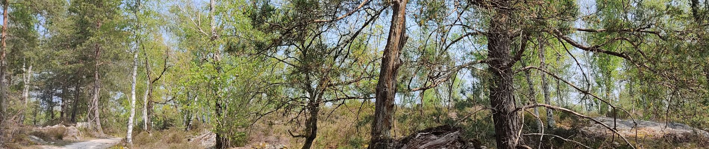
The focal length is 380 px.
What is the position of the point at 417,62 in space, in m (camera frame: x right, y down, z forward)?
(0.83, -0.15, 4.99)

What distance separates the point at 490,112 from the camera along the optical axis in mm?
7215

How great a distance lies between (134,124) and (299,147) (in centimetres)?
2253

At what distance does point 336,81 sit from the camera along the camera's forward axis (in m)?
5.78

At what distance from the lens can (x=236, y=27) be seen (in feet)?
36.0

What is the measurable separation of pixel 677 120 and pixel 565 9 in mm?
2904

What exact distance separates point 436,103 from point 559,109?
1.70 meters

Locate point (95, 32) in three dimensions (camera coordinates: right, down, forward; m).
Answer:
(-13.68, -2.24, 20.12)

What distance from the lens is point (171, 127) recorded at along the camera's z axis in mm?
21297

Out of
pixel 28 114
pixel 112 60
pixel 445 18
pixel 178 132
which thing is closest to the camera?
pixel 445 18

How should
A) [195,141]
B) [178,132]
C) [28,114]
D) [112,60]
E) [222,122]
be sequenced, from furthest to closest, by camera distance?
[28,114] > [112,60] > [178,132] > [195,141] > [222,122]

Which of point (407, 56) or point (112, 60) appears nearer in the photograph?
point (407, 56)

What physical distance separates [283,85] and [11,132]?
13431mm

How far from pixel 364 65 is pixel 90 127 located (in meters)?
20.8

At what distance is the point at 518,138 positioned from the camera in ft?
17.3

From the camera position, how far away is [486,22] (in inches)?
182

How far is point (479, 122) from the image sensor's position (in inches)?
498

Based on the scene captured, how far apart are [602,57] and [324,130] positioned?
9.72 metres

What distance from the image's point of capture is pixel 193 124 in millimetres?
20203

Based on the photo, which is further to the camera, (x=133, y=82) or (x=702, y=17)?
(x=133, y=82)

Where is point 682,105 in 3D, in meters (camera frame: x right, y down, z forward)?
(4.38, 0.42, 5.09)

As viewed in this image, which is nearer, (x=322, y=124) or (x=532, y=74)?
(x=532, y=74)

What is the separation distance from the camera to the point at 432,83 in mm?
5320
